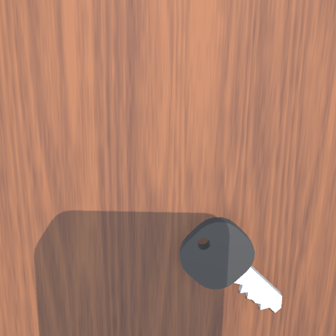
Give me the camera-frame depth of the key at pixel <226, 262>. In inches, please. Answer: It's about 5.3 inches away.
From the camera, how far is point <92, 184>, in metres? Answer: Point <92, 184> sits about 0.129 metres away.
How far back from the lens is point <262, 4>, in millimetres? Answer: Estimated at 116 millimetres.
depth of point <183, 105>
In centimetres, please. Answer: The camera is 12.3 centimetres from point <183, 105>.
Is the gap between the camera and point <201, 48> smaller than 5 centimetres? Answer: no
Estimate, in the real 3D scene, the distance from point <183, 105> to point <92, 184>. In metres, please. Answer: About 0.035 metres.
